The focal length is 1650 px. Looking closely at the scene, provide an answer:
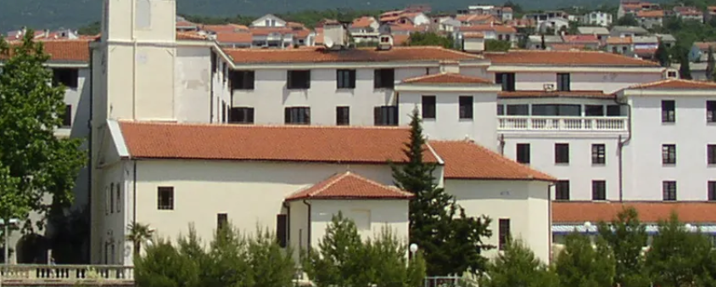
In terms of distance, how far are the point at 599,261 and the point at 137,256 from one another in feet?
45.4

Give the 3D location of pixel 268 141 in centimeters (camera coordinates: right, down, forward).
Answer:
(-305, -7, 5617)

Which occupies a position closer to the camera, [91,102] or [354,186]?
[354,186]

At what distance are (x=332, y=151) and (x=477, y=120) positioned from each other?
29.2 feet

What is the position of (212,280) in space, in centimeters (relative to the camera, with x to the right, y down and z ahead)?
(-419, 395, 4734)

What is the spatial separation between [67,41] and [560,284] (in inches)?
1040

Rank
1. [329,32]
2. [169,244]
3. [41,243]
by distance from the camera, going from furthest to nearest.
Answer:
1. [329,32]
2. [41,243]
3. [169,244]

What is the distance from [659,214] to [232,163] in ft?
58.2

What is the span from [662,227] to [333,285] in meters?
10.5

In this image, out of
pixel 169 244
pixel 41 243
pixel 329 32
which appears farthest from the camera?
pixel 329 32

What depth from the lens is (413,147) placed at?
181 feet

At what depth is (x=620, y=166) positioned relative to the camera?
6534 cm

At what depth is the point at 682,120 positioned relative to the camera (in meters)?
66.0

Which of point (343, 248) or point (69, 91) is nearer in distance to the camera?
point (343, 248)

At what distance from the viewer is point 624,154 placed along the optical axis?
2578 inches

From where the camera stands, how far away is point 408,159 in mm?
55622

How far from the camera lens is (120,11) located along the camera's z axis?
199ft

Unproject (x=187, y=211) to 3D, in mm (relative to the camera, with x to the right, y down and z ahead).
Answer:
(-5588, 2246, 53952)

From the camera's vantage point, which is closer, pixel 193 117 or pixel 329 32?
pixel 193 117

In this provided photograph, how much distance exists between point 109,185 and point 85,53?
9.12 metres

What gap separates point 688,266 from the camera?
5087 centimetres

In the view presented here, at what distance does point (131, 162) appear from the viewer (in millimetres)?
53343

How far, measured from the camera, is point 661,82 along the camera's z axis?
6672 centimetres
